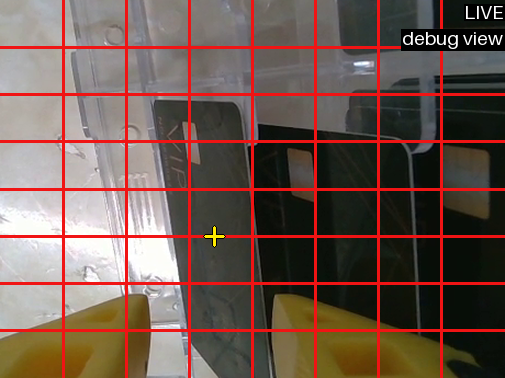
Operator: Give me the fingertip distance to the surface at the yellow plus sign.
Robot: about 24 mm
